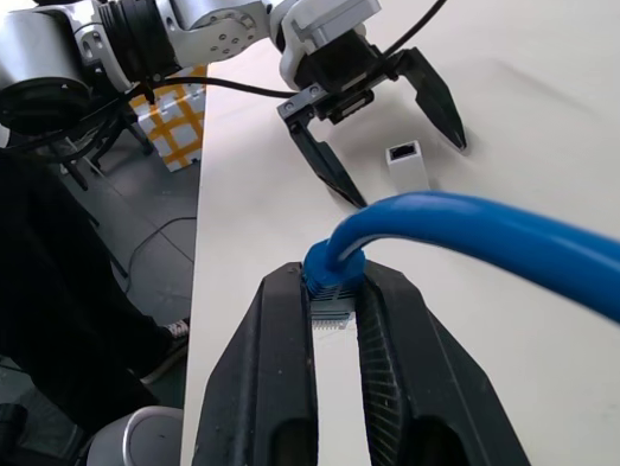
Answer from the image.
The camera is separated from pixel (249, 182) by 36.9 cm.
The estimated distance from pixel (46, 46) to pixel (512, 295) is 32.2 cm.
The picture puts pixel (370, 11) at a depth of 25.5 cm.
distance from pixel (370, 11) to pixel (384, 75) is roughly 7.0 cm
Pixel (512, 295) sits 22.1 cm from the camera.
distance from pixel (270, 163) to pixel (85, 458) is roughly 27.4 cm
Pixel (85, 458) appears at a camera distance of 34.7 cm.
The estimated depth of pixel (270, 163) from the camera is 37.8 cm.
